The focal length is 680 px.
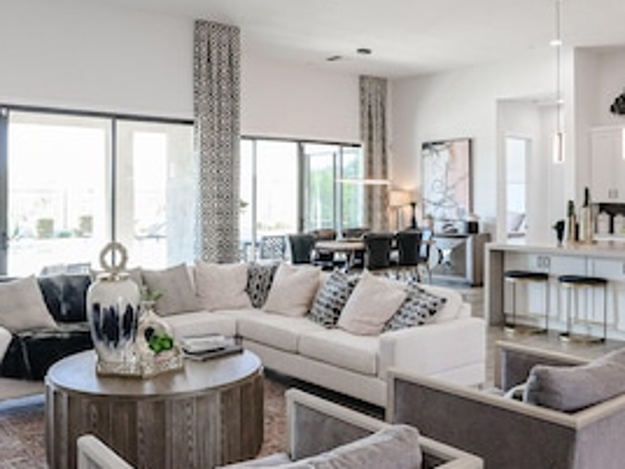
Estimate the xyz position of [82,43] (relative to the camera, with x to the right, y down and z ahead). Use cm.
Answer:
(-238, -199, 697)

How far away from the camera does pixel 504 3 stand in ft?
22.9

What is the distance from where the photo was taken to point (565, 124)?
9.17m

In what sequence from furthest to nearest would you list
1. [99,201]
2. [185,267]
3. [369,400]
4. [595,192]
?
1. [595,192]
2. [99,201]
3. [185,267]
4. [369,400]

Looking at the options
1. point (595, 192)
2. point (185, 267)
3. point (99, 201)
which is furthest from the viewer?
point (595, 192)

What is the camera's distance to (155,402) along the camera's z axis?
3.22 meters

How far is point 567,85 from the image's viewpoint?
9.13 meters

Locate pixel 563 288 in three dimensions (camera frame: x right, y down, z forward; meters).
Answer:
(2.50, 0.52, 6.85)

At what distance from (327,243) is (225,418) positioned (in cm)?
541

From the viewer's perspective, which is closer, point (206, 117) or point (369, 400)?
point (369, 400)

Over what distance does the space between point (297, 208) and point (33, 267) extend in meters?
4.14

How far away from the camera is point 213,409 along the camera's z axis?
3.35 meters

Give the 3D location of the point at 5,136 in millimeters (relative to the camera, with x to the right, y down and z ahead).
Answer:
(-3046, -982, 6699)

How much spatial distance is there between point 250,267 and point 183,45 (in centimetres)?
311

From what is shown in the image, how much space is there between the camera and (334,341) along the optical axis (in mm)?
4502

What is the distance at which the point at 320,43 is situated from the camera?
8.72 meters

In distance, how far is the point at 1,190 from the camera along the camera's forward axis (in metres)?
6.73

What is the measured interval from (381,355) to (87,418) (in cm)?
173

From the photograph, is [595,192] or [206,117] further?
[595,192]

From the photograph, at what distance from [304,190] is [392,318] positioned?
5.77 m

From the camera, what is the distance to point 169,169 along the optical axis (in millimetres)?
7886

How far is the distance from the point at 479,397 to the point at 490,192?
8009 millimetres
